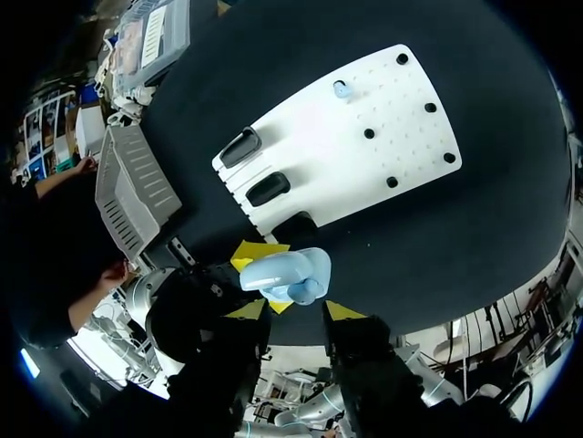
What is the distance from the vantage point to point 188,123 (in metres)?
0.232

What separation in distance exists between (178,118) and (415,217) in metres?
0.382

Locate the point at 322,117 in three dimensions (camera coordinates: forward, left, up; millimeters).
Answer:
(182, -29, 121)

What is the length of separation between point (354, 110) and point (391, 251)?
0.635 feet

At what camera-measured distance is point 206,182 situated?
28.1 centimetres

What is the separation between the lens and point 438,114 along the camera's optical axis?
0.137 m

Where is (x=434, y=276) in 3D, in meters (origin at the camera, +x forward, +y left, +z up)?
(0.253, -0.233, -0.080)

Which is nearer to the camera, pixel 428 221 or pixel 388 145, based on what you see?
pixel 388 145

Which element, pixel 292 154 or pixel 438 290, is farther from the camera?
pixel 438 290

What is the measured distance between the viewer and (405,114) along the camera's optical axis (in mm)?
152

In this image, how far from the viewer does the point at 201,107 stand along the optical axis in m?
0.213

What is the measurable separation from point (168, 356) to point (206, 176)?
25.6 centimetres

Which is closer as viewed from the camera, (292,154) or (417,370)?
(292,154)

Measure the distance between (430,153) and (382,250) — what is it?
0.492 feet

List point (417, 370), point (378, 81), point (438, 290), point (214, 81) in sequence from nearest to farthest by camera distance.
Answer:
1. point (378, 81)
2. point (214, 81)
3. point (438, 290)
4. point (417, 370)

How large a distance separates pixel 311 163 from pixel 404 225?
0.475 feet

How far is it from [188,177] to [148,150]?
0.408ft

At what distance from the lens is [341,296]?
33.0 cm

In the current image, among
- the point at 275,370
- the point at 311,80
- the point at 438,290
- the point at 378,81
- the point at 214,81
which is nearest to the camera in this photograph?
the point at 378,81

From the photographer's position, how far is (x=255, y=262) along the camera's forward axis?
0.108 metres

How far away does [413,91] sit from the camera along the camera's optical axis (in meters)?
0.135

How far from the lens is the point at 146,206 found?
244mm

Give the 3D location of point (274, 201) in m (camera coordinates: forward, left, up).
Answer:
(0.255, 0.028, 0.037)
